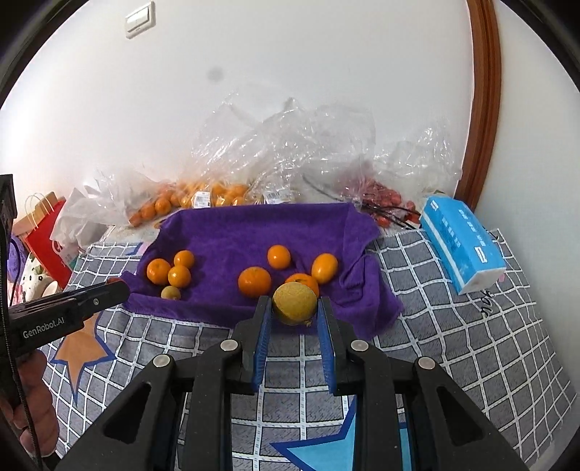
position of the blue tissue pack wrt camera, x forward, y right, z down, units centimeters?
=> (22.1, 23.0, 1.7)
